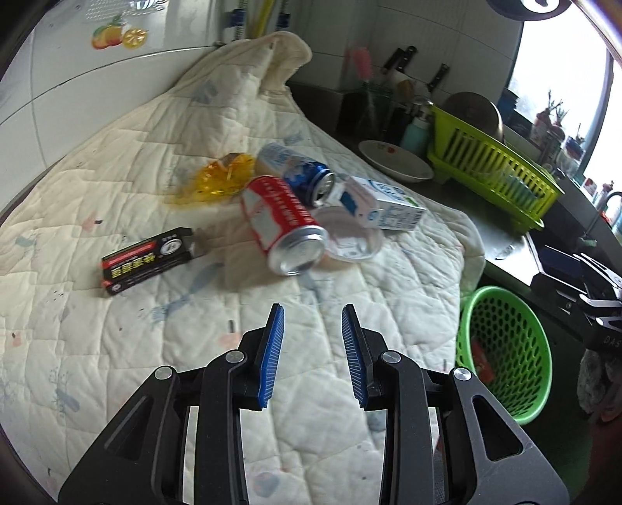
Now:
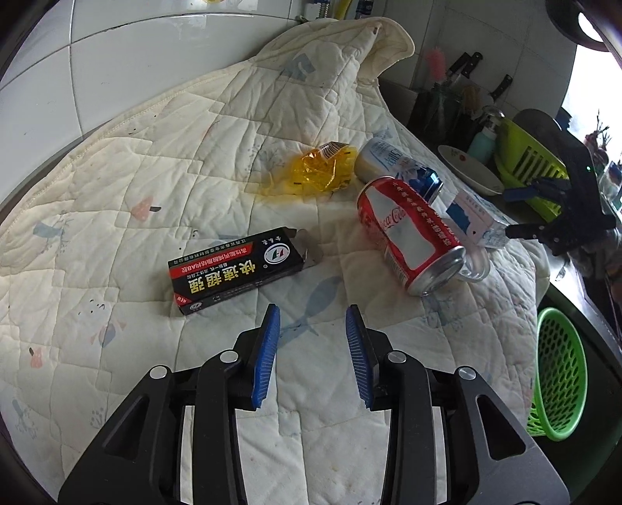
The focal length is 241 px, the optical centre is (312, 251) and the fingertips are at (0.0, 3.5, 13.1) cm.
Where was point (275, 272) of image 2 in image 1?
[168, 260]
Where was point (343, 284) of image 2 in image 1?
[223, 269]
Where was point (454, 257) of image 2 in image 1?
[301, 235]
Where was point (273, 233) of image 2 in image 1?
[172, 232]
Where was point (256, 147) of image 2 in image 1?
[172, 165]
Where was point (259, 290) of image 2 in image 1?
[161, 275]
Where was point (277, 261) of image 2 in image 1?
[169, 252]
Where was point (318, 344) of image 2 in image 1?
[194, 314]
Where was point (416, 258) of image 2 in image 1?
[268, 240]
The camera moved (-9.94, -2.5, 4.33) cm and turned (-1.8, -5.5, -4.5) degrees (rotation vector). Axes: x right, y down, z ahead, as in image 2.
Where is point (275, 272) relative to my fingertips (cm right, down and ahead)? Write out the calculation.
Match in image 1: (168, 260)
Lens distortion: too large to triangulate
Depth by eye ≈ 18.7 cm
Right of the camera = (x − centre x) × depth / focal length = (275 − 312) × 18.7 / 241 = -2.9 cm
Down from the camera = (y − centre y) × depth / focal length = (272 − 251) × 18.7 / 241 = 1.6 cm
From the fingertips = (right, down, depth) − fingertips = (-2.9, 1.6, 18.7) − (0.0, 3.5, 13.1) = (-2.9, -1.9, 5.6) cm
Between the fingers? no
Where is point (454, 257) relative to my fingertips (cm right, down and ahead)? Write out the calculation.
Match in image 1: (301, 235)
Lens distortion: too large to triangulate
Depth by eye ≈ 16.6 cm
Right of the camera ≈ 11.2 cm
Down from the camera ≈ 0.5 cm
From the fingertips = (right, down, depth) − fingertips = (11.2, 0.5, 16.6) − (0.0, 3.5, 13.1) = (11.2, -3.0, 3.5) cm
Between the fingers? no
